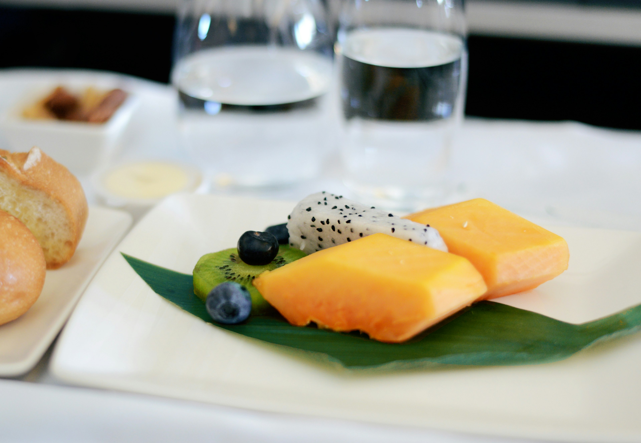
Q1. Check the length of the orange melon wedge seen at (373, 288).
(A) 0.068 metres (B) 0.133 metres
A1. A

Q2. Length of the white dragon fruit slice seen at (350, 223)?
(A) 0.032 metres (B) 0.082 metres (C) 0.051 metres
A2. C

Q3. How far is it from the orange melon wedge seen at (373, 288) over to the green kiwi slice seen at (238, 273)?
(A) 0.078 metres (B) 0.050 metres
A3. B

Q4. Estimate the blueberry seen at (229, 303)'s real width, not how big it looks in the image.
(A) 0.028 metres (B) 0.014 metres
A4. B

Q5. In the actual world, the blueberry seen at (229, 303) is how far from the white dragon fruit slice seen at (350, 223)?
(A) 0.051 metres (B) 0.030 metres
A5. A

